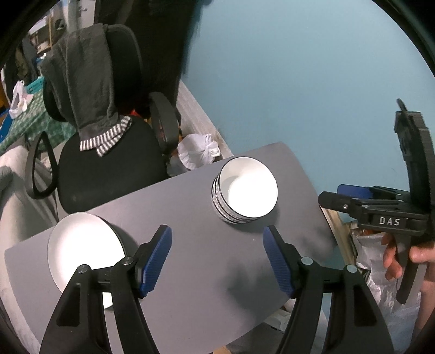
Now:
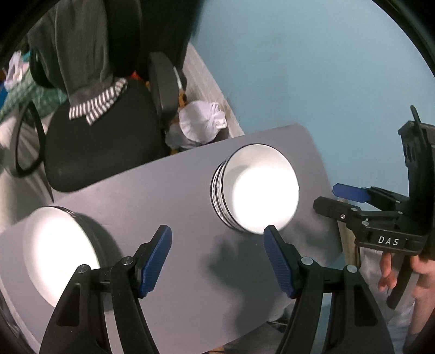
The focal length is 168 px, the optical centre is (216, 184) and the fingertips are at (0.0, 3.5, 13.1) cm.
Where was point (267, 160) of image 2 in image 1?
[251, 169]
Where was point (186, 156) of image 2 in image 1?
[187, 176]
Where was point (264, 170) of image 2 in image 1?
[249, 177]
